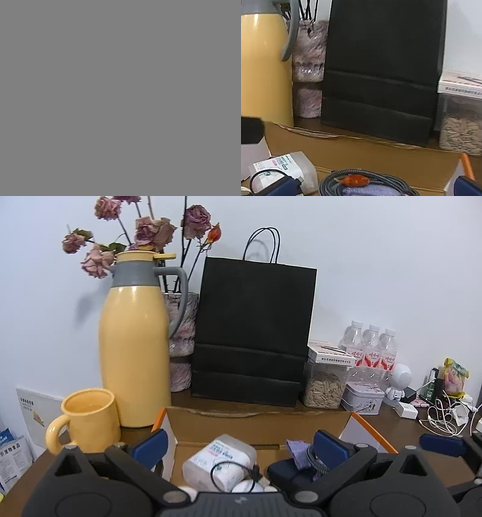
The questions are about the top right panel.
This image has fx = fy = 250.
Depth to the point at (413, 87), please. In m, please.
0.477 m
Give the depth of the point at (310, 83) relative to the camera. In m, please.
0.585 m
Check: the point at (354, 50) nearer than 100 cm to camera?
Yep
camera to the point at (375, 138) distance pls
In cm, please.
52.3 cm
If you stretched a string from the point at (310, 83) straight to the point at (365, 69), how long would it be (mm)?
147 mm
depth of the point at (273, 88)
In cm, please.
46.0 cm
